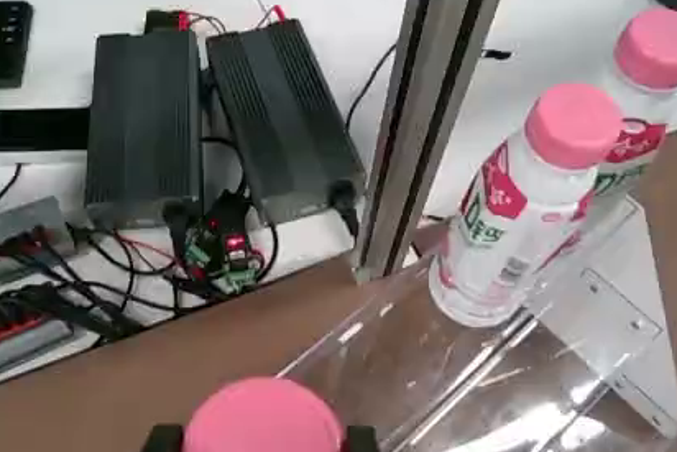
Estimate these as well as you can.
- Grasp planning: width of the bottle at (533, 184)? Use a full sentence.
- Side to side, the width of the bottle at (533, 184) is about 57 millimetres.
